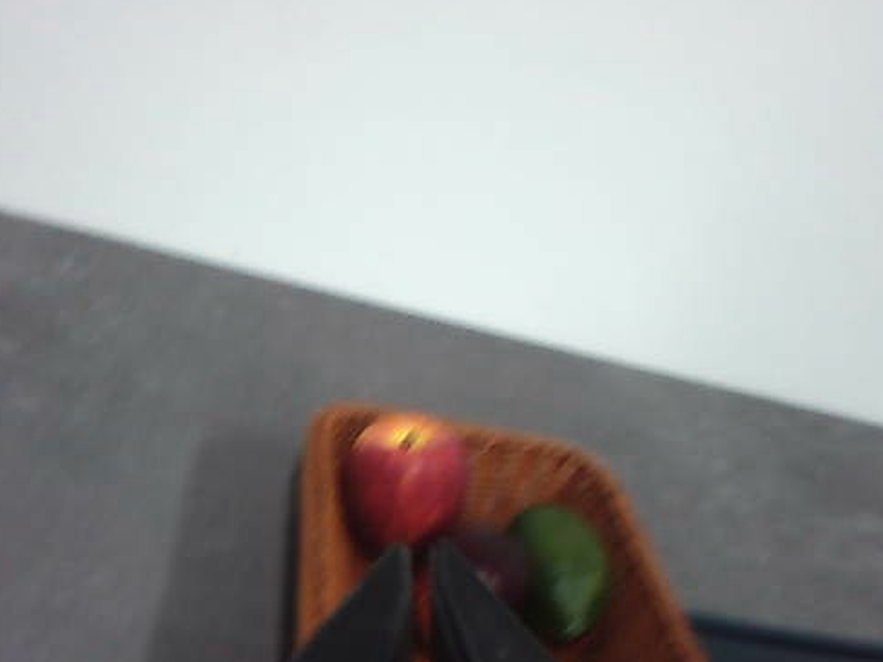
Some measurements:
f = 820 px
> In the camera image, which way should you not move to go from the green fruit at (x=564, y=574) toward the red fruit at (x=405, y=476), left or right?
Right
> Is the basket at (x=626, y=657) neither left of the centre nor in the exact middle of the photo?
Yes
> If the green fruit at (x=564, y=574) and the red fruit at (x=405, y=476) traded places in a tray, with the green fruit at (x=564, y=574) moving to where the red fruit at (x=405, y=476) is, which way in the image would the green fruit at (x=564, y=574) move, right or left?
Left
